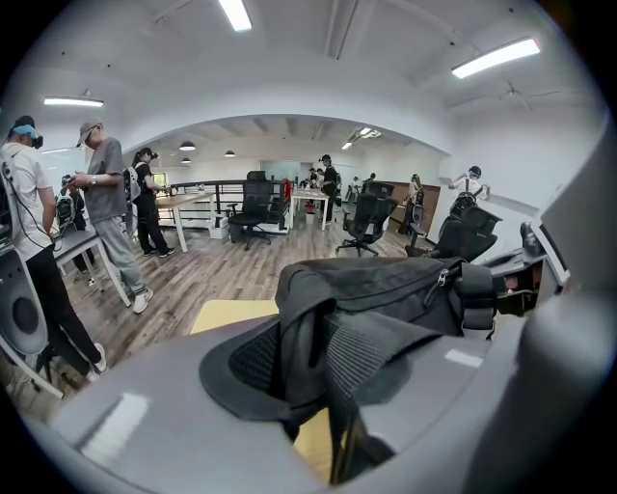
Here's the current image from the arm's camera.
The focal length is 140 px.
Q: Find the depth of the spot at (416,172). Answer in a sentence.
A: The spot at (416,172) sits 3.34 m from the camera.
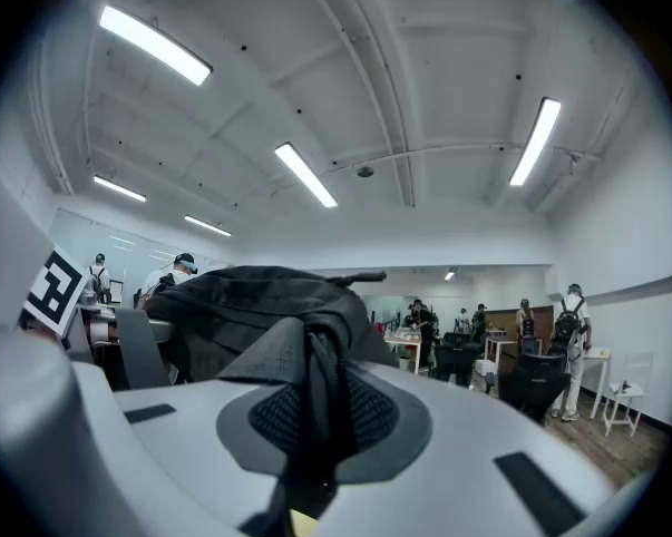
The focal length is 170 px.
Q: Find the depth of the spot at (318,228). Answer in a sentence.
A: The spot at (318,228) sits 3.98 m from the camera.
